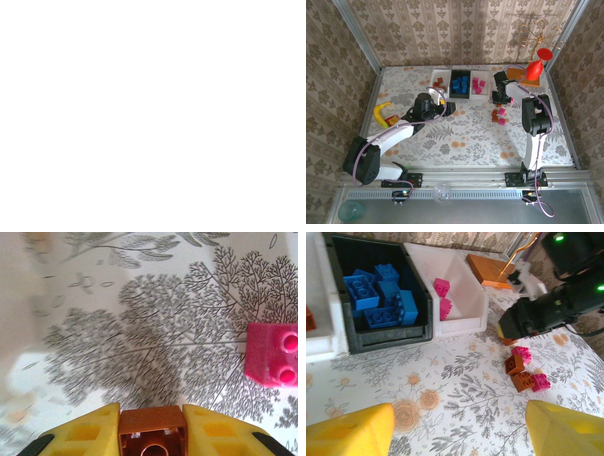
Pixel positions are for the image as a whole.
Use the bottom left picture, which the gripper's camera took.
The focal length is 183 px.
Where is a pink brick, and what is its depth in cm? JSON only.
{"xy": [272, 354], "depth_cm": 8.6}
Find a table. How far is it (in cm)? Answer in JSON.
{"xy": [139, 325], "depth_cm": 10.4}
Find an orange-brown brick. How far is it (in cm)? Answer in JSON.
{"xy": [149, 421], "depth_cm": 7.5}
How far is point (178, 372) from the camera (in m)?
0.109
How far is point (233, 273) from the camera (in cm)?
10.0
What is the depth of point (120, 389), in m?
0.110
